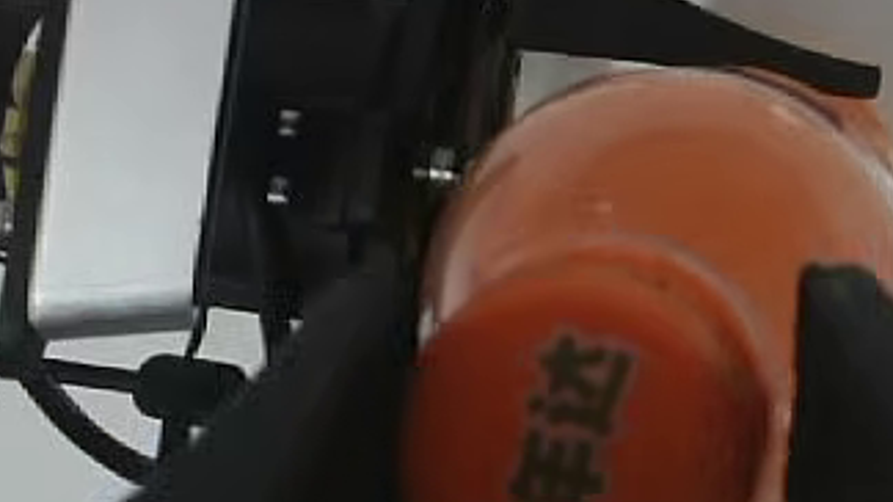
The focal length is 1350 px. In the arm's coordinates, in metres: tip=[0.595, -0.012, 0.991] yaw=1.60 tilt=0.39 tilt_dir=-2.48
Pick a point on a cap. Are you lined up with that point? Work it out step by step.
Cap: pixel (591, 437)
Going straight down, the gripper lands at: (605, 379)
Gap right in the picture: about 0.003 m
Gap up in the picture: about 0.000 m
Picture right, in the arm's axes = (cos(yaw), sin(yaw)) = (cos(1.60), sin(1.60)) = (-0.029, 1.000)
Picture up, in the arm's axes = (-sin(yaw), cos(yaw)) = (-1.000, -0.029)
Move = gap right * picture right + gap up * picture up = 0.003 * (-0.029, 1.000) + 0.000 * (-1.000, -0.029) = (0.000, 0.003) m
New position = tip + move = (0.595, -0.012) + (0.000, 0.003) = (0.595, -0.009) m
Length of the move = sqrt(0.000^2 + 0.003^2) = 0.003 m
Lined up (within 0.02 m)? 0.003 < 0.02, so yes
